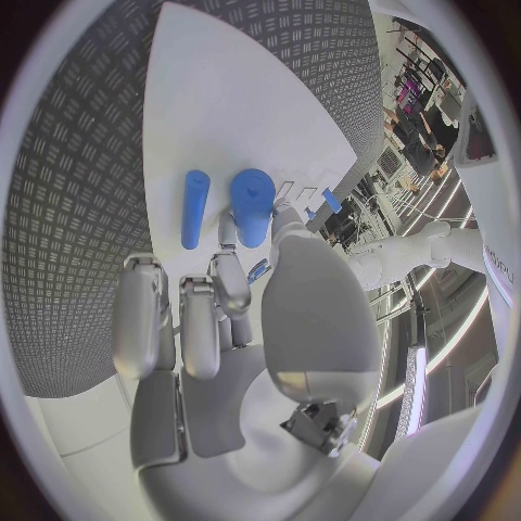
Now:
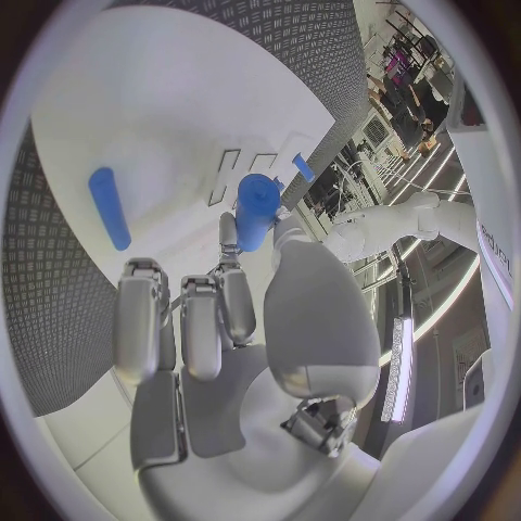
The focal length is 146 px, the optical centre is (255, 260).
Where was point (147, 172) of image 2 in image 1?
[226, 185]
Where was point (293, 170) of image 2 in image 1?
[321, 201]
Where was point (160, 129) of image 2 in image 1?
[246, 152]
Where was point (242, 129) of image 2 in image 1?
[296, 165]
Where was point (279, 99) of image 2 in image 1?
[323, 142]
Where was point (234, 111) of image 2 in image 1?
[295, 149]
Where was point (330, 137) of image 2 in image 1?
[352, 171]
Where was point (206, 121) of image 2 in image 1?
[276, 154]
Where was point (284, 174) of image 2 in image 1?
[315, 204]
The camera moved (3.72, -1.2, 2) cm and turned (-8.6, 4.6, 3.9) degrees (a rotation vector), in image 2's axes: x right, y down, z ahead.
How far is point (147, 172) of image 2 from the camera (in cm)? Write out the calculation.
Match in image 1: (226, 185)
Lens distortion: too large to triangulate
Depth by eye: about 7.3 cm
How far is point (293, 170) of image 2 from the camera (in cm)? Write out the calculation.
Match in image 1: (321, 201)
Lens distortion: too large to triangulate
Depth by eye: about 28.3 cm
